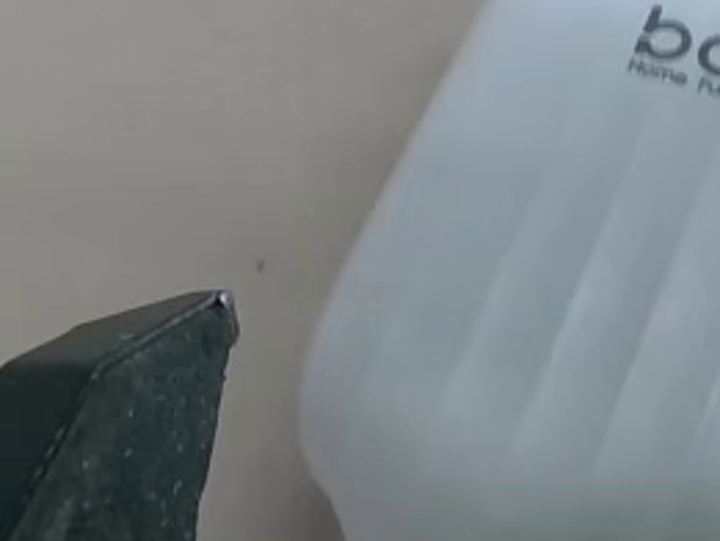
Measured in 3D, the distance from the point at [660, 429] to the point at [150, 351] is 4.5 centimeters.
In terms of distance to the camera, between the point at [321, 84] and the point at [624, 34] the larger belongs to the point at [321, 84].
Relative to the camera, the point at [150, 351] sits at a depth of 8.6 centimeters.
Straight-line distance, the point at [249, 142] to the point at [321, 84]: 1.5 centimeters.
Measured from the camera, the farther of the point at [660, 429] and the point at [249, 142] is the point at [249, 142].
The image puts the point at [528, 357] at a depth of 10.1 centimeters.
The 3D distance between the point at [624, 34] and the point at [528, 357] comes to 4.1 centimeters.
